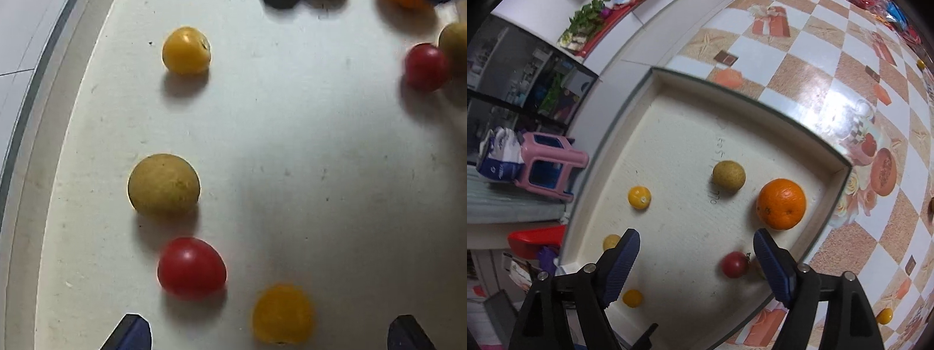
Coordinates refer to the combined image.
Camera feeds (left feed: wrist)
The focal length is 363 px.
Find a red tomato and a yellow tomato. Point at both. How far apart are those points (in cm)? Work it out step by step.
Red tomato: at (190, 266), depth ≈ 12.0 cm
Yellow tomato: at (282, 314), depth ≈ 11.9 cm
Offset across the image ≈ 3.5 cm
Depth offset = 12.0 - 11.9 = 0.1 cm
Total distance = √(offset across the image² + depth offset²) = √(3.5² + 0.1²) = 3.5 cm
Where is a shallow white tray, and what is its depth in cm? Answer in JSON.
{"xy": [28, 126], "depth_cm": 12.6}
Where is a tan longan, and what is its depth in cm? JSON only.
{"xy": [163, 185], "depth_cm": 12.1}
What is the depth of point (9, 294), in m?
0.120
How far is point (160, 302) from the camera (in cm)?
13.7
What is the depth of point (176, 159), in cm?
12.8
